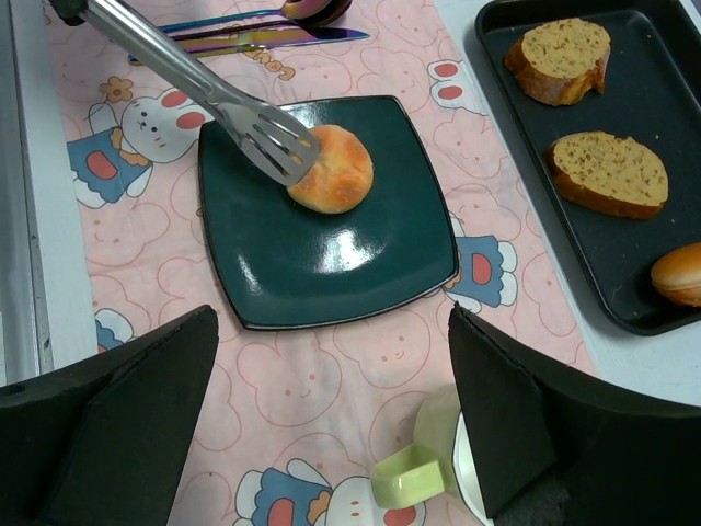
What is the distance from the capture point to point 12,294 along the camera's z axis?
30.4cm

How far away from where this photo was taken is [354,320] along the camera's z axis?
0.314 meters

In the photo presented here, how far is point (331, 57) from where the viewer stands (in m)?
0.395

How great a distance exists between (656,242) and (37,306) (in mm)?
508

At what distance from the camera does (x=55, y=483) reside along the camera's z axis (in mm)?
66

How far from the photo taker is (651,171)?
376mm

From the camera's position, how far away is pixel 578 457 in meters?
0.068

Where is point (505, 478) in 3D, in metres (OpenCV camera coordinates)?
(0.036, 0.048, 0.098)

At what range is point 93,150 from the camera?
341 mm

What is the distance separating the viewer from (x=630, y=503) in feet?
0.198

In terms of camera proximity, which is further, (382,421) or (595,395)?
(382,421)

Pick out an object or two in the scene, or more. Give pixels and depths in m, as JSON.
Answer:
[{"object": "bread", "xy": [332, 170], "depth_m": 0.310}]

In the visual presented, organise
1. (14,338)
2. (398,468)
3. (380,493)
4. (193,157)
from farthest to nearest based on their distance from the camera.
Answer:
(193,157)
(14,338)
(398,468)
(380,493)

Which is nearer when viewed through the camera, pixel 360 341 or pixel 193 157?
pixel 360 341

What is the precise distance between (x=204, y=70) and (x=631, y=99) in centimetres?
41.0

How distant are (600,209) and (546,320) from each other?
0.118 m

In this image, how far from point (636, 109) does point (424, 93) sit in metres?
0.220

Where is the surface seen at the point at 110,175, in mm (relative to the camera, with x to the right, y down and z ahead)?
(-191, -74, 337)
